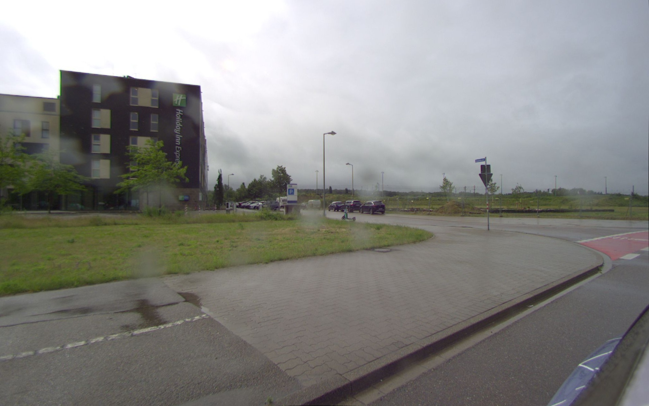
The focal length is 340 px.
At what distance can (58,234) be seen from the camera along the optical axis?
13.2 m

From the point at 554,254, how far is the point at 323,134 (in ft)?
71.5

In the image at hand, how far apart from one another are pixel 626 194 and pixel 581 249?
2647 cm

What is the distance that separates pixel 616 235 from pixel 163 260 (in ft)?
61.5

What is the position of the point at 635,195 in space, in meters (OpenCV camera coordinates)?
(27.45, -0.33, 29.22)

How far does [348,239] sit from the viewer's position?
1229 centimetres

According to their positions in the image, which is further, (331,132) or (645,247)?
(331,132)

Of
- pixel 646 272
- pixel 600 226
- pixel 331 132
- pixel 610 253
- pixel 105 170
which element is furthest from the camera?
pixel 105 170

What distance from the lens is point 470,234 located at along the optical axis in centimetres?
1437

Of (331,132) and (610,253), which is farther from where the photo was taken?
(331,132)

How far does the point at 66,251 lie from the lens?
893 centimetres

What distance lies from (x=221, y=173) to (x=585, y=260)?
5291 cm

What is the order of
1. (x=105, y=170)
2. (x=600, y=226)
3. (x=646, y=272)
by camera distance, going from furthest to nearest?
(x=105, y=170)
(x=600, y=226)
(x=646, y=272)

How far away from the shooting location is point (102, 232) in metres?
14.1

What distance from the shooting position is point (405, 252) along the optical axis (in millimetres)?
8796

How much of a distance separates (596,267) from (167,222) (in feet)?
65.8

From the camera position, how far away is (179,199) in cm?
4361

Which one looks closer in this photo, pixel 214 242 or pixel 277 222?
pixel 214 242

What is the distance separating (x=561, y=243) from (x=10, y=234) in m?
20.9

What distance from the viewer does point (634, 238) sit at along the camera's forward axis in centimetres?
1413

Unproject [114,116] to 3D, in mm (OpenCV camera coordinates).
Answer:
(-25470, -9868, 41637)

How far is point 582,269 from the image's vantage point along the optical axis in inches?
281

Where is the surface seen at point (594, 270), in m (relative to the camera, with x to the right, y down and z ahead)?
(5.90, 1.48, 7.21)
